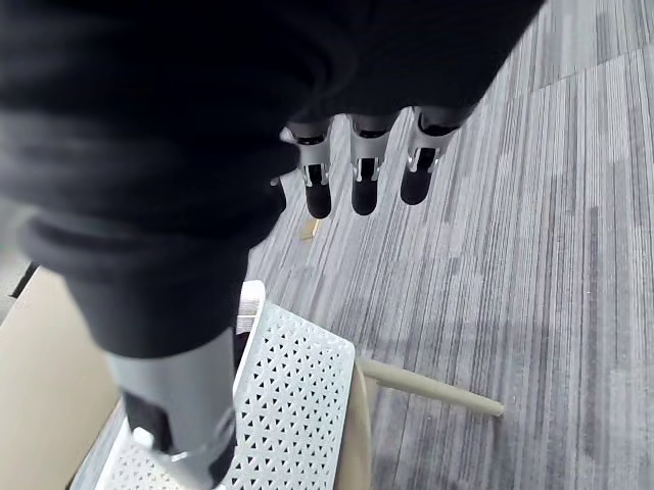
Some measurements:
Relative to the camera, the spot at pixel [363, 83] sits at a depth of 3.1 inches.
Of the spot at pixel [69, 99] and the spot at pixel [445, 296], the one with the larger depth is the spot at pixel [445, 296].
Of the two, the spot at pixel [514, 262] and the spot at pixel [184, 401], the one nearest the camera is the spot at pixel [184, 401].
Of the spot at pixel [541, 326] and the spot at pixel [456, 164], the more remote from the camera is the spot at pixel [456, 164].
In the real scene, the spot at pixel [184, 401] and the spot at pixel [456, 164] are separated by 36.6 inches, point to point.
